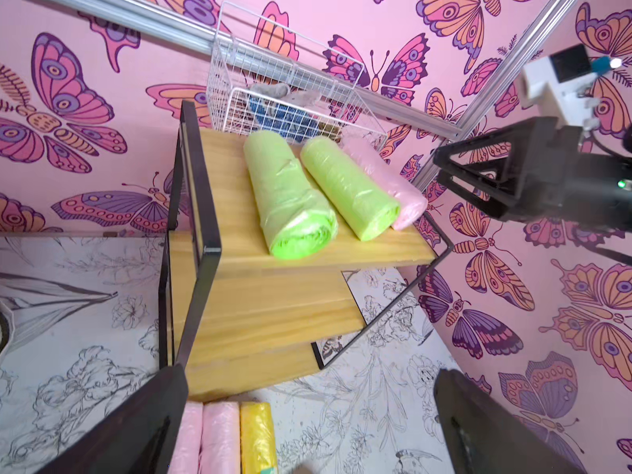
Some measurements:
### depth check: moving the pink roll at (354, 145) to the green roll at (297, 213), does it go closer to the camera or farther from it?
closer

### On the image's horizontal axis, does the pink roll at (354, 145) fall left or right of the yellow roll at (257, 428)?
right

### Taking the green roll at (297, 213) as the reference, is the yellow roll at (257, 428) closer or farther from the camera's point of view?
farther

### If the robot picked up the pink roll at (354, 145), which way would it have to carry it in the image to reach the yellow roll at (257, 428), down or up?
down

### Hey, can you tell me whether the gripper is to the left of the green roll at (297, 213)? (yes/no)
no

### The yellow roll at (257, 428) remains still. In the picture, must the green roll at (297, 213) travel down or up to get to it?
down

